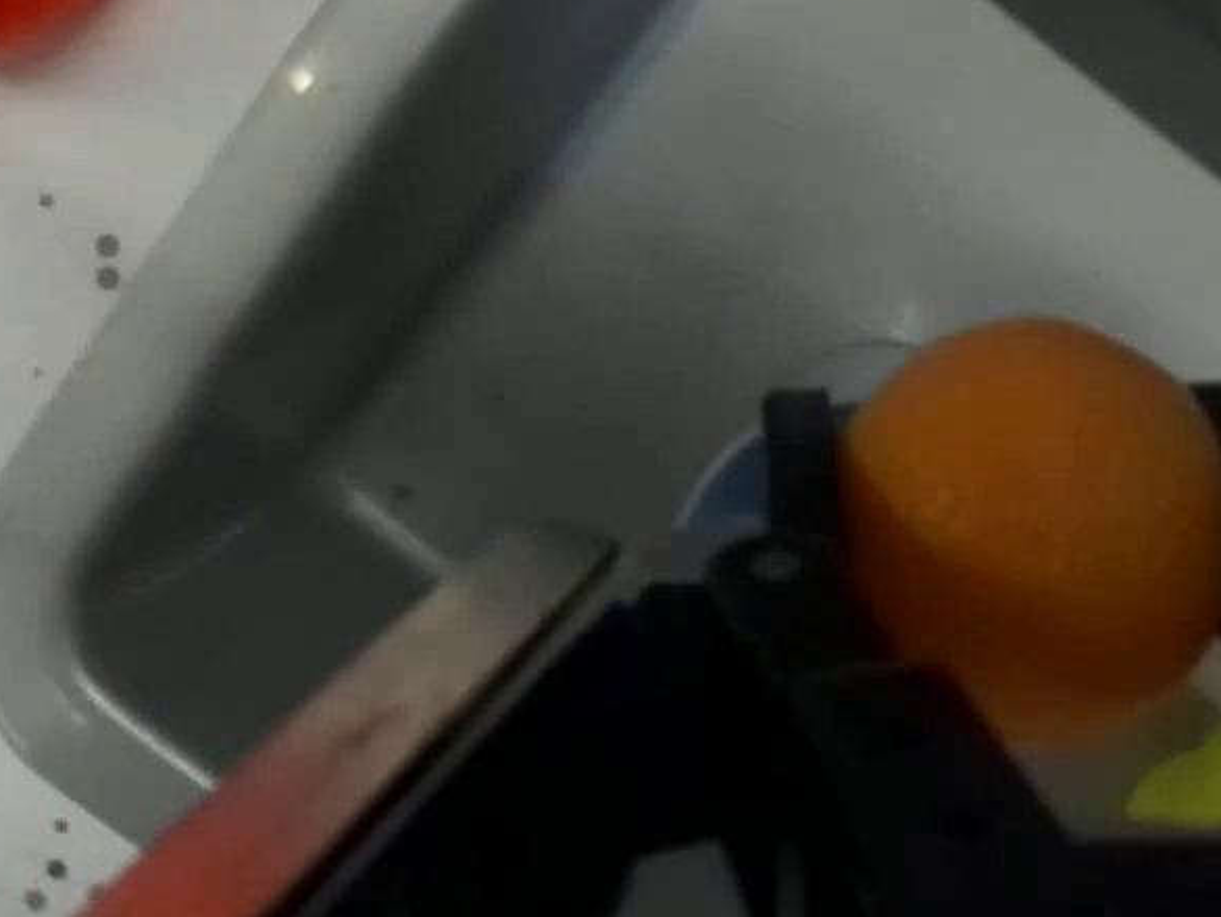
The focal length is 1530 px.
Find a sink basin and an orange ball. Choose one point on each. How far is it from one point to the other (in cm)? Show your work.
Sink basin: at (913, 1), depth ≈ 23.1 cm
Orange ball: at (1034, 480), depth ≈ 14.2 cm
Gap across the image ≈ 6.3 cm
Depth gap = 23.1 − 14.2 = 8.9 cm
Distance = √(gap across the image² + depth gap²) = √(6.3² + 8.9²) = 10.9 cm
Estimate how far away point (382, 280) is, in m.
0.22
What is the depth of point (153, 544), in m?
0.20
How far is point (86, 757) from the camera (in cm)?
18.8
